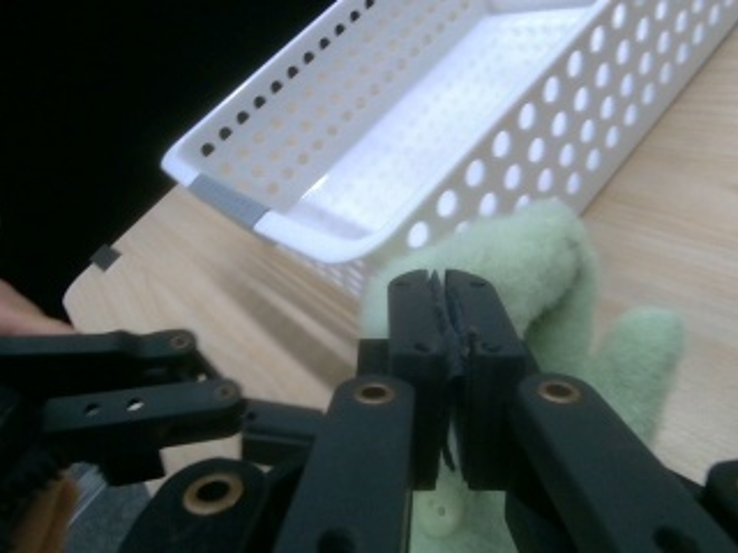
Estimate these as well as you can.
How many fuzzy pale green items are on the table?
There is one fuzzy pale green item on the table.
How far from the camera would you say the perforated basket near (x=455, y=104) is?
approximately 339 millimeters
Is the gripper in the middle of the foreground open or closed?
The gripper in the middle of the foreground is closed, with its jaws together.
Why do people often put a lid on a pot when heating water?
A lid keeps heat in, so the water boils faster.
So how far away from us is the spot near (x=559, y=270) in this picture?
approximately 104 millimeters
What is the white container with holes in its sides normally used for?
Storing and organizing household items.
